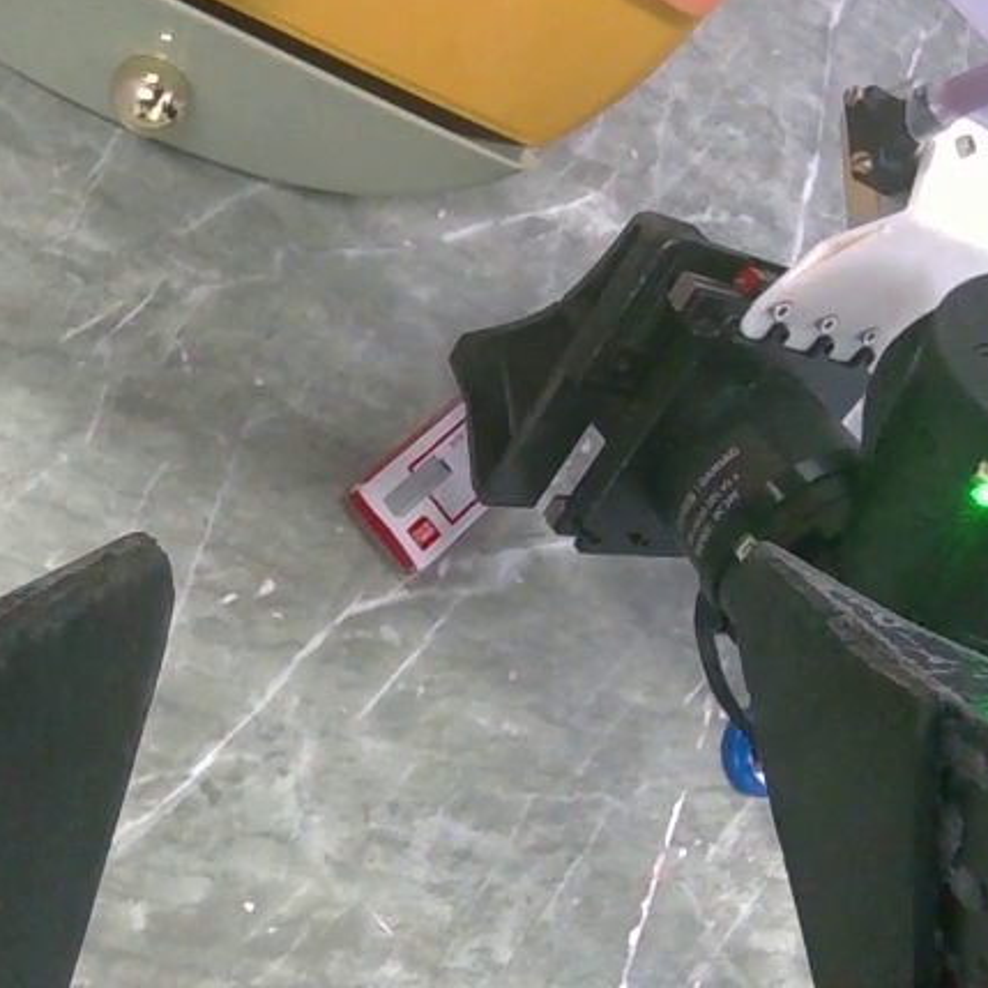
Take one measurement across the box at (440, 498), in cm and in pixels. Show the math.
Real span ≈ 3.9 cm
Endpoints: (398, 448), (466, 528)
Span in the image = sqrt((466 - 398)^2 + (528 - 448)^2) = 105 px
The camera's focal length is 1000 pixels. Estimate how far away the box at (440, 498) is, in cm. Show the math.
Depth = focal length * real span / span in the image = 1000 * 3.9 / 105 = 37.1 cm
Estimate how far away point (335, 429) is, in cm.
36.1
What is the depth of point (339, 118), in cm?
29.6
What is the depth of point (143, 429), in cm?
33.0
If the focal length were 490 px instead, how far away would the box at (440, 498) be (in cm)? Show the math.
Depth = focal length * real span / span in the image = 490 * 3.9 / 105 = 18.2 cm
